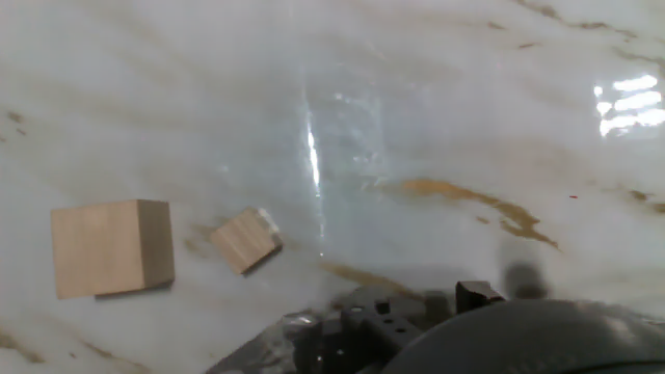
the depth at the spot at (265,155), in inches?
Somewhere near 12.2 in.
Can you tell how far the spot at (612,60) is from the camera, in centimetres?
Roughly 31.5 cm from the viewpoint.
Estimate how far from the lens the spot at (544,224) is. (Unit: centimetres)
The depth is 31.0 cm.
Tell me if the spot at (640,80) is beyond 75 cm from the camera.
no
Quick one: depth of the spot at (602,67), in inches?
Looks like 12.4 in.
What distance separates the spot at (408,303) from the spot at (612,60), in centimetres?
Looks like 21.1 cm.
